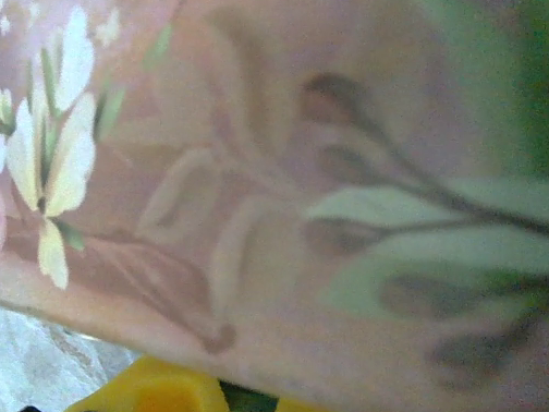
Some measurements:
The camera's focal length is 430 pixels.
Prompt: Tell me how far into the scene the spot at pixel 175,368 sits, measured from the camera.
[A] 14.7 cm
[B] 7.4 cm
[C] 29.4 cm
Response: [B] 7.4 cm

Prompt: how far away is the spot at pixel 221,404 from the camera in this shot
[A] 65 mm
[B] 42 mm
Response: [A] 65 mm

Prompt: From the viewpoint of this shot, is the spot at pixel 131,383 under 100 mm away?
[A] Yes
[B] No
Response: [A] Yes

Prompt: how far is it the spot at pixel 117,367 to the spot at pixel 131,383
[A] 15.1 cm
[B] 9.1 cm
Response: [A] 15.1 cm

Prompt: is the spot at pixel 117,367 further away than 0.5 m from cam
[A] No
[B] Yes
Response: [A] No

